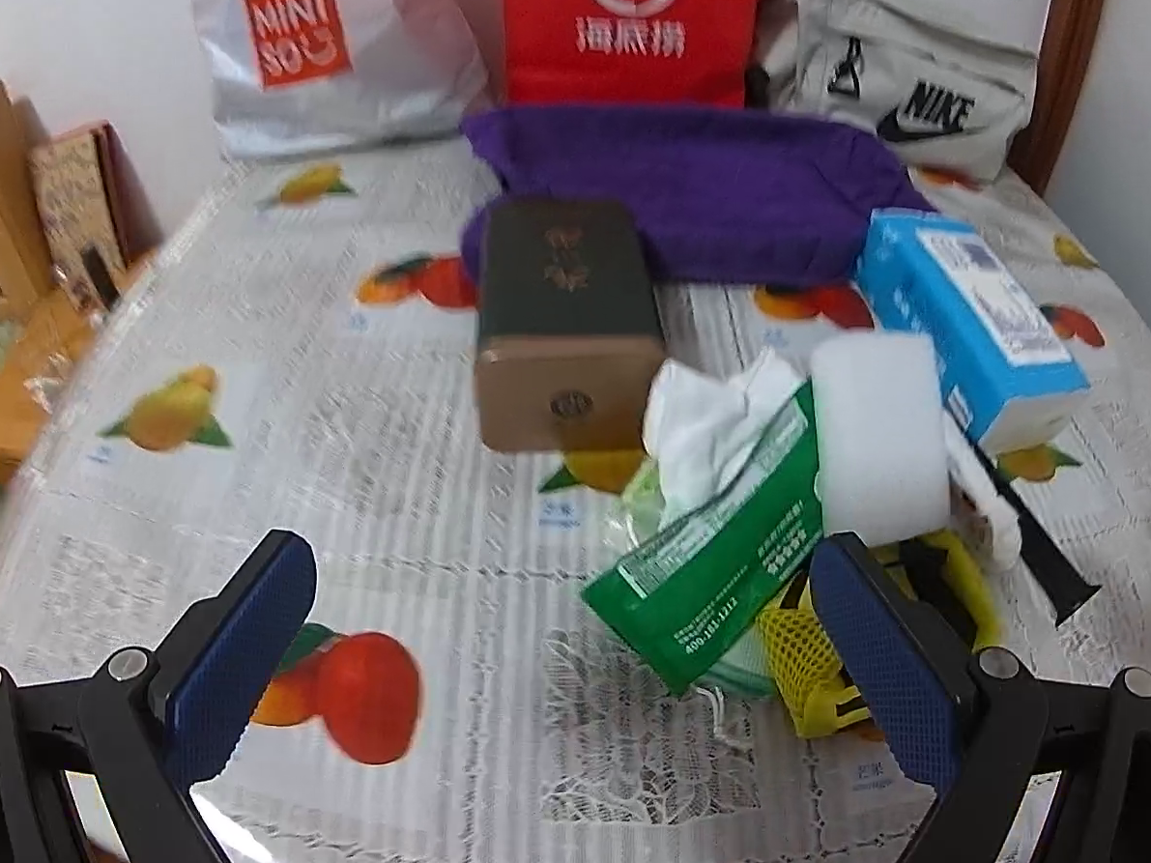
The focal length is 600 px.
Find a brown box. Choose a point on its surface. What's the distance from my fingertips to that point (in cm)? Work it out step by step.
Where the fingertips would meet: pixel (563, 521), depth ≈ 13.1 cm
Brown box: pixel (571, 343), depth ≈ 23.7 cm
Ahead = object depth − fingertip depth = 23.7 − 13.1 = 10.6 cm
Right of the fingertips ≈ 0.3 cm
Down from the fingertips ≈ -4.4 cm
Total distance = √(ahead² + right² + down²) = √(10.6² + 0.3² + (-4.4)²) = 11.5 cm
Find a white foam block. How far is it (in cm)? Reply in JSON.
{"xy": [882, 487], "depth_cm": 19.8}
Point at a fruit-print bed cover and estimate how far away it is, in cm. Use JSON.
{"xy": [458, 766], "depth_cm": 17.4}
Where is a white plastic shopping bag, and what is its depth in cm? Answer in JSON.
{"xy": [334, 38], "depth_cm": 38.7}
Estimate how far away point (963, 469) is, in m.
0.230
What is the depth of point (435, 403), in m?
0.293
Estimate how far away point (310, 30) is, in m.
0.379
